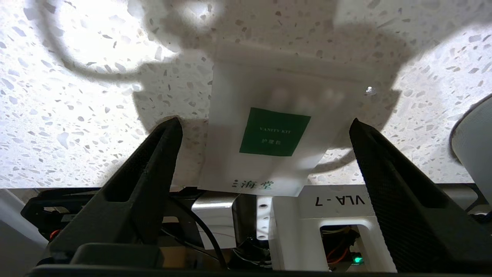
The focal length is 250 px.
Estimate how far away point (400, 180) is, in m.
0.093
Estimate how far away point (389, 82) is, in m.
0.113
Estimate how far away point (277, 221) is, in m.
0.289
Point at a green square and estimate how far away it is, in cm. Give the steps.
Location: (274, 131)
Edges: (245, 129), (300, 138)
Size in the image = sqrt((300 - 245)^2 + (138 - 129)^2) = 56 px
Physical size ≈ 3.0 cm
Depth = focal length * physical size / size in the image = 250 * 3.0 / 56 = 13.4 cm
